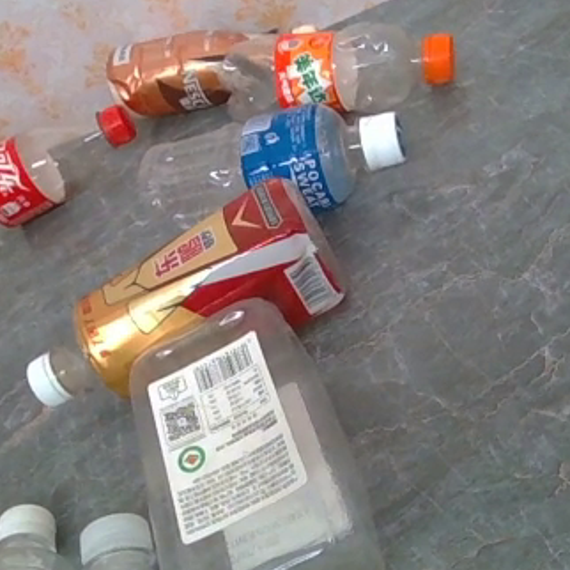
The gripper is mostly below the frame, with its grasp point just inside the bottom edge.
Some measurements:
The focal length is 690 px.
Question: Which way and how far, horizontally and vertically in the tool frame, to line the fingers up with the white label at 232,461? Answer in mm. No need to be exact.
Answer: Left by 16 millimeters, down by 126 millimeters.

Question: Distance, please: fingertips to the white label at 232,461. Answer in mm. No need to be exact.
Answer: ~209 millimeters.

